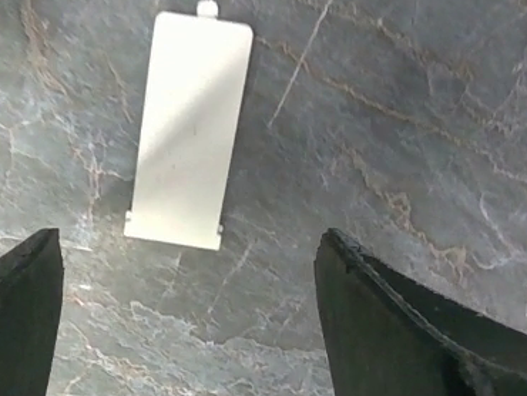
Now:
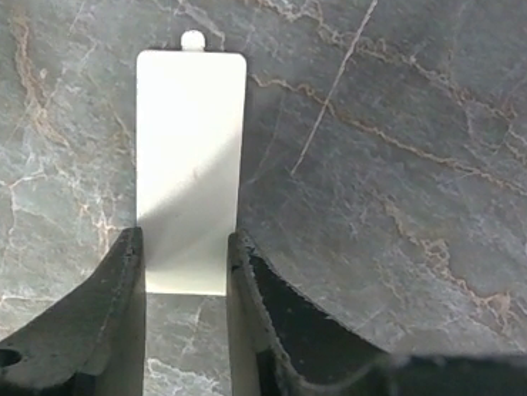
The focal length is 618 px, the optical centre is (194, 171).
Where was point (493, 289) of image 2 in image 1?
[450, 243]
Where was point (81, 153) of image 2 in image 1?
[77, 100]
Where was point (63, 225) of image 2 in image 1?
[57, 169]
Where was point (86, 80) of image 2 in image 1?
[84, 31]
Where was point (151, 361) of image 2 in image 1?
[134, 304]
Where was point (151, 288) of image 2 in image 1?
[134, 233]
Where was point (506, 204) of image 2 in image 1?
[462, 161]
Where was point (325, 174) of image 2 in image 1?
[299, 127]
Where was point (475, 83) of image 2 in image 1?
[435, 46]
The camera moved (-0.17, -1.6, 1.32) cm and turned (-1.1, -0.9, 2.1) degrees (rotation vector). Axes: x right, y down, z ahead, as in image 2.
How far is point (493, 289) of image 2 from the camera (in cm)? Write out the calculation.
In image 1: (450, 243)
Lens distortion: small
Corrected for the turn = (450, 243) rotated by (1.1, 0.9, -2.1) degrees = (463, 222)
Disparity in y = 222 - 289 = -67 px
Pixels from centre = 222 - 171 = 51 px
Depth = (focal length * move down - pixels from centre * move ahead) / disparity = (618 * (-1.6) - 51 * 1.32) / (-67) = (-988.8 - 67.32) / (-67) = -1056.12 / (-67) = 15.8 cm
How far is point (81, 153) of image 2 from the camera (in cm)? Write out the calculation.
In image 1: (77, 100)
Lens distortion: small
Corrected for the turn = (77, 100) rotated by (1.1, 0.9, -2.1) degrees = (84, 92)
Disparity in y = 92 - 153 = -61 px
Pixels from centre = 92 - 171 = -79 px
Depth = (focal length * move down - pixels from centre * move ahead) / disparity = (618 * (-1.6) - (-79) * 1.32) / (-61) = (-988.8 - (-104.28)) / (-61) = -884.52 / (-61) = 14.5 cm
